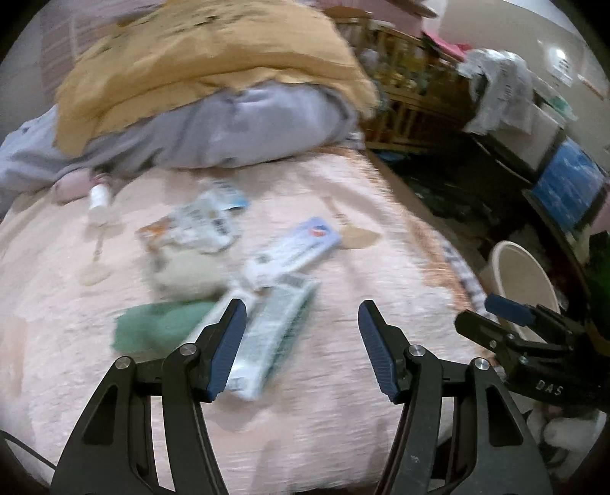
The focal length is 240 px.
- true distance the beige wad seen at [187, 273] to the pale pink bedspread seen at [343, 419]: 19 cm.
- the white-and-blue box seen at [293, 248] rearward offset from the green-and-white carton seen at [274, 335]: 10 cm.
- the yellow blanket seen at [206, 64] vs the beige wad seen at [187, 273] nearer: The beige wad.
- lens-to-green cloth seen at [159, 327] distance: 18 cm.
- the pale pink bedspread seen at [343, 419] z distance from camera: 16 cm.
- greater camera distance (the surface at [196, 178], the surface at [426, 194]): The surface at [426, 194].
